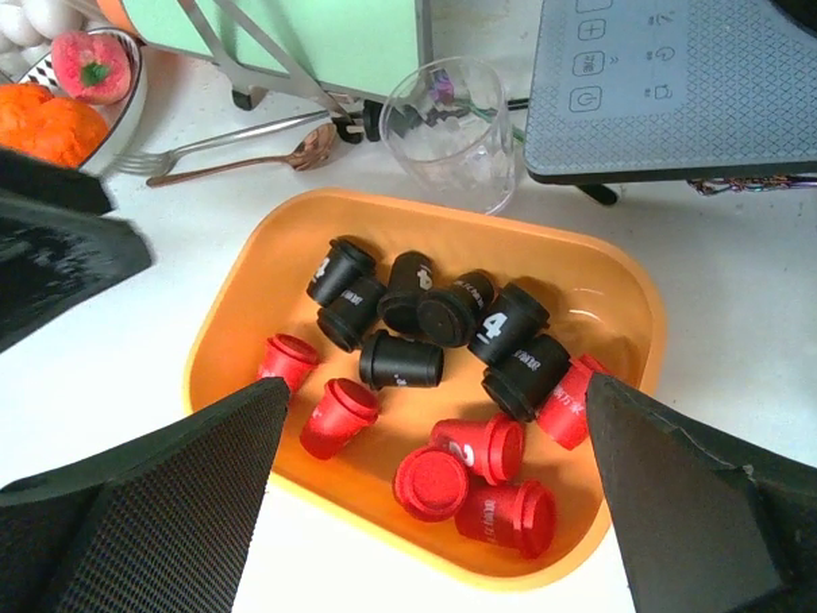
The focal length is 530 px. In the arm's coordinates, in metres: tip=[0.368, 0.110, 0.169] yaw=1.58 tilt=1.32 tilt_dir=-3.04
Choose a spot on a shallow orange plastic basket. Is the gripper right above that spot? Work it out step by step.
Shallow orange plastic basket: pixel (601, 297)
Where the gripper would land: (527, 475)
Offset right in the picture ≈ 0.050 m
Offset up in the picture ≈ 0.085 m
Picture right, in the arm's axes = (cos(yaw), sin(yaw)) = (cos(1.58), sin(1.58)) = (-0.009, 1.000)
Picture up, in the arm's axes = (-sin(yaw), cos(yaw)) = (-1.000, -0.009)
Move = offset right * picture right + offset up * picture up = 0.050 * (-0.009, 1.000) + 0.085 * (-1.000, -0.009) = (-0.085, 0.049) m
Target = tip + move = (0.368, 0.110) + (-0.085, 0.049) = (0.283, 0.159) m
Distance to move = sqrt((-0.085)^2 + 0.049^2) = 0.098 m
Lined up (within 0.02 m)? 0.098 >= 0.02, so no
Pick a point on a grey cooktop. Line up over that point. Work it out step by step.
Grey cooktop: pixel (652, 88)
Where the gripper would land: (527, 475)
Offset right in the picture ≈ 0.093 m
Offset up in the picture ≈ 0.191 m
Picture right, in the arm's axes = (cos(yaw), sin(yaw)) = (cos(1.58), sin(1.58)) = (-0.009, 1.000)
Picture up, in the arm's axes = (-sin(yaw), cos(yaw)) = (-1.000, -0.009)
Move = offset right * picture right + offset up * picture up = 0.093 * (-0.009, 1.000) + 0.191 * (-1.000, -0.009) = (-0.192, 0.091) m
Target = tip + move = (0.368, 0.110) + (-0.192, 0.091) = (0.176, 0.201) m
Distance to move = sqrt((-0.192)^2 + 0.091^2) = 0.212 m
Lined up already (within 0.02 m)? 0.212 >= 0.02, so no
